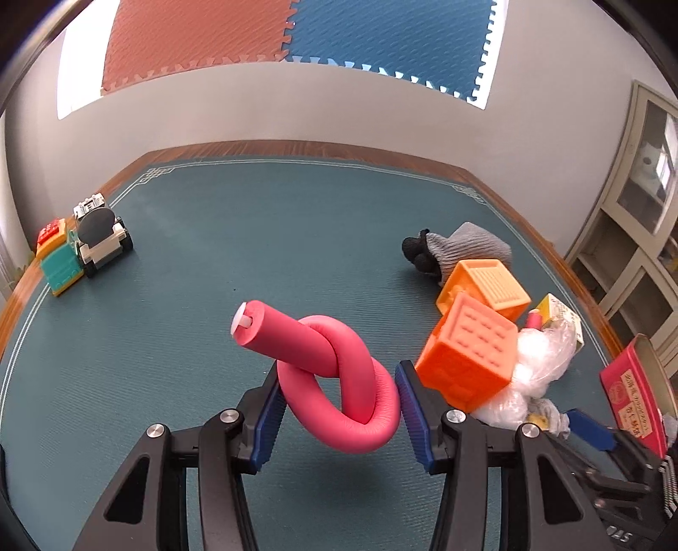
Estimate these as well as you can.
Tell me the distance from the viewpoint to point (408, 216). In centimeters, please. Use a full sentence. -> From where the picture was taken, point (408, 216) is about 34.6 cm away.
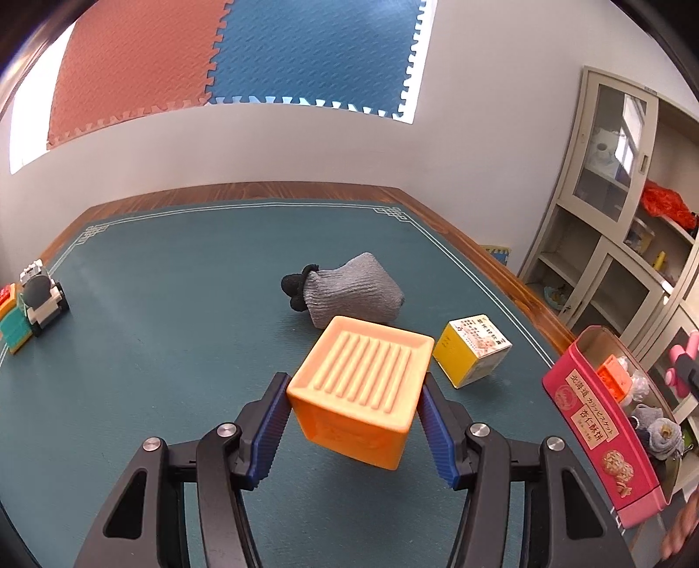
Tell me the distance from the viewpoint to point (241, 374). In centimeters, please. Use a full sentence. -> From where the picture was taken, point (241, 374) is about 20.0 cm away.
